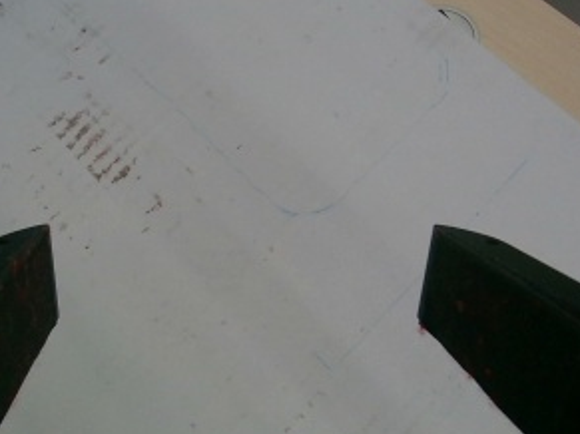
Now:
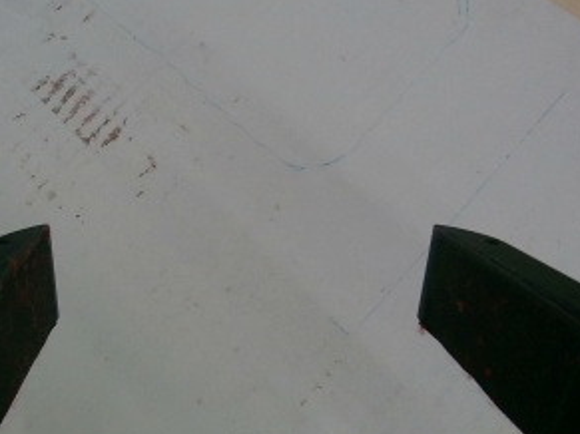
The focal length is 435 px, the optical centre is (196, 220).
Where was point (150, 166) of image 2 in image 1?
[156, 204]
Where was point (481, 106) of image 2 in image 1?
[456, 166]
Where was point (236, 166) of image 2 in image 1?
[235, 208]
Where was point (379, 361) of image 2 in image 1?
[357, 394]
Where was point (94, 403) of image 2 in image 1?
[95, 424]
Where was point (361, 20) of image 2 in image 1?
[354, 81]
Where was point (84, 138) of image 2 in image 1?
[96, 174]
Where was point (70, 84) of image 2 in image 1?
[84, 122]
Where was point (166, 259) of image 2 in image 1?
[167, 292]
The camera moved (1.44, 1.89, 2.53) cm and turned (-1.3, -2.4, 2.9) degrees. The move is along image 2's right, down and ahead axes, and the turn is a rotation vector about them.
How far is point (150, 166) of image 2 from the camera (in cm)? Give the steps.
In image 1: (156, 204)
Lens distortion: small
With the camera's turn undone = (156, 204) rotated by (1.3, 2.4, -2.9) degrees = (173, 196)
Parallax in y = 196 - 166 = 30 px
Pixels from centre = 196 - 220 = -24 px
Depth = (focal length · move down - pixels from centre · move ahead) / parallax = (435 · 1.89 - (-24) · 2.53) / 30 = (822.15 - (-60.72)) / 30 = 882.87 / 30 = 29.4 cm
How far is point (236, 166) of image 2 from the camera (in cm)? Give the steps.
In image 1: (235, 208)
Lens distortion: small
With the camera's turn undone = (235, 208) rotated by (1.3, 2.4, -2.9) degrees = (253, 196)
Parallax in y = 196 - 166 = 30 px
Pixels from centre = 196 - 220 = -24 px
Depth = (focal length · move down - pixels from centre · move ahead) / parallax = (435 · 1.89 - (-24) · 2.53) / 30 = (822.15 - (-60.72)) / 30 = 882.87 / 30 = 29.4 cm
